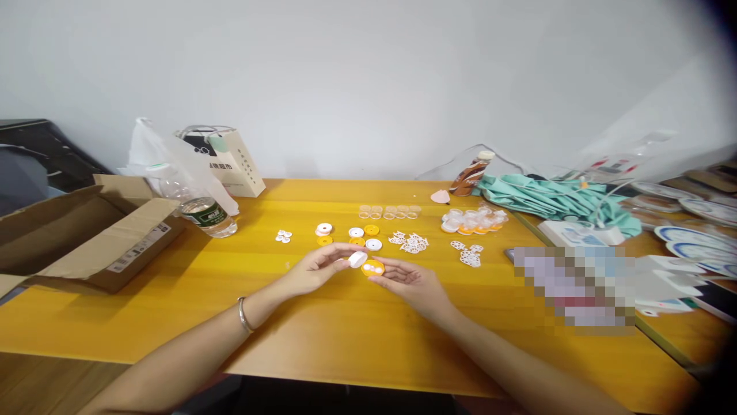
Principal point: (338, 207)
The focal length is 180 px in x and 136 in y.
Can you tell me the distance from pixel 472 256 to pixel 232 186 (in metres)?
0.65

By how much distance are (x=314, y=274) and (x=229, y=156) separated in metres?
0.42

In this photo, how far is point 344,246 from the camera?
0.858ft

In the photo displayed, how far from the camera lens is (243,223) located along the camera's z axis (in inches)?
18.68

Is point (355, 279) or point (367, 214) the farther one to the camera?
point (367, 214)

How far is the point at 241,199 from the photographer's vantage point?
55.6cm

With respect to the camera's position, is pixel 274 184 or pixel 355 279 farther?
pixel 274 184

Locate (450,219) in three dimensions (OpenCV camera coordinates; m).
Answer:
(0.254, 0.035, 0.411)

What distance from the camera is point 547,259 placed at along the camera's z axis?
32.0 cm

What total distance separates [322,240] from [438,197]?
1.236ft

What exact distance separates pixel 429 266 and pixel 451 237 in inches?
4.80

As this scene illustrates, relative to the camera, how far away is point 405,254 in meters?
0.37

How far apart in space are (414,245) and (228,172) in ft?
1.73

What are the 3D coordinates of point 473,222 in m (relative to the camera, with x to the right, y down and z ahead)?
(0.299, 0.042, 0.401)

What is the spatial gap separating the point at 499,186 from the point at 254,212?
2.192 feet

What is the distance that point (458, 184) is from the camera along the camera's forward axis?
51.8cm

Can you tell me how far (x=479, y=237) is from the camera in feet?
1.34

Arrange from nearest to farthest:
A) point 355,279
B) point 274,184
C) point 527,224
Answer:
point 355,279 → point 527,224 → point 274,184

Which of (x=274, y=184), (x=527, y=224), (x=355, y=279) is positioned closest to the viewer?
(x=355, y=279)

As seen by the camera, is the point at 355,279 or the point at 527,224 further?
the point at 527,224

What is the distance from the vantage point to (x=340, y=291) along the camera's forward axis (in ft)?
1.04

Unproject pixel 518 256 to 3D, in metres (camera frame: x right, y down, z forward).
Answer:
(0.338, 0.120, 0.341)

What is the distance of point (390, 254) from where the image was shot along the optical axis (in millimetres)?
373
